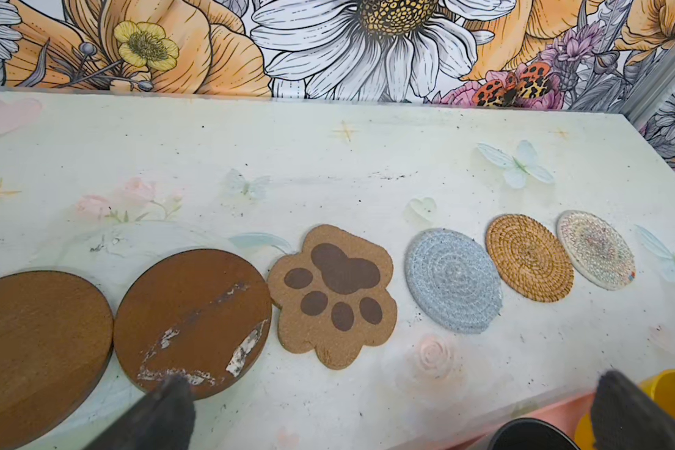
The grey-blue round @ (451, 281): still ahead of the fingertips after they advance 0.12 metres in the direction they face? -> Yes
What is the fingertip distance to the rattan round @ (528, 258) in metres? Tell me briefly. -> The gap is 0.409 metres.
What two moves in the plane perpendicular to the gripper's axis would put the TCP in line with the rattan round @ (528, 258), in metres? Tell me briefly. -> Move 0.156 metres right and 0.212 metres down.
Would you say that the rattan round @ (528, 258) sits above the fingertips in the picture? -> Yes.
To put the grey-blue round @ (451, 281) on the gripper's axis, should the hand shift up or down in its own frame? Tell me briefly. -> The gripper should go down.
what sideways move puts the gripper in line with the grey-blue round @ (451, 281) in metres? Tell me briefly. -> 0.061 metres right to line up with the grey-blue round @ (451, 281).
